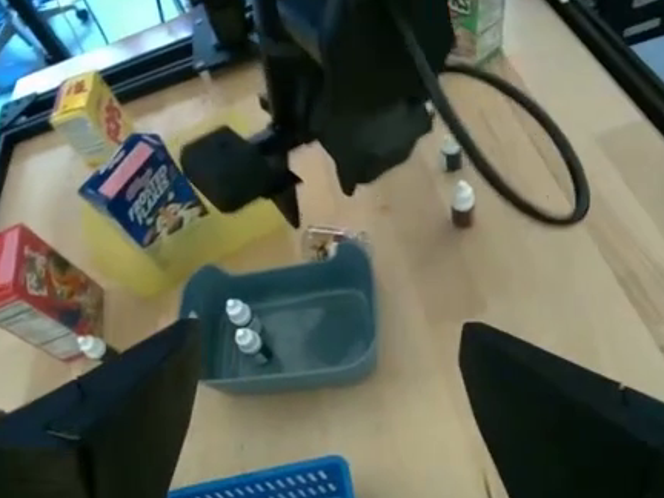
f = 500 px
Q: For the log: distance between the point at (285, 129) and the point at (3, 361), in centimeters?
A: About 38.5 cm
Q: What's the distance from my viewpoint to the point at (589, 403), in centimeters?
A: About 7.2 cm
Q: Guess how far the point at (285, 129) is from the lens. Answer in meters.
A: About 0.325 m
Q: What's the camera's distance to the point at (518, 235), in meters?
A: About 0.425 m
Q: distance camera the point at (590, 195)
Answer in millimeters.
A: About 431 mm
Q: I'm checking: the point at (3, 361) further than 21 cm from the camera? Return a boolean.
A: True
